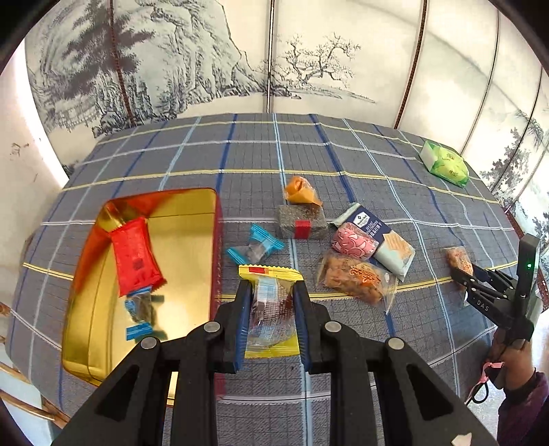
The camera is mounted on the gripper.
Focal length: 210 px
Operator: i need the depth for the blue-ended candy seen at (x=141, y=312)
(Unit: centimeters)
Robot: I'd say 17.8 cm.
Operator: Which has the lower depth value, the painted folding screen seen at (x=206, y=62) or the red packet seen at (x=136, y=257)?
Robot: The closer one is the red packet.
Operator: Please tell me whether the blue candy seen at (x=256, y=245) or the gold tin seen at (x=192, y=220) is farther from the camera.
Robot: The more distant is the gold tin.
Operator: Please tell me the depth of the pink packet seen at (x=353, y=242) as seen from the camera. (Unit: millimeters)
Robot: Close to 234 mm.
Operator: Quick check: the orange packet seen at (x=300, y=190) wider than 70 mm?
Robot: No
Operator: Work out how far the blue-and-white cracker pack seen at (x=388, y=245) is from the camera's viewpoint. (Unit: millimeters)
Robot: It's 249 mm away.
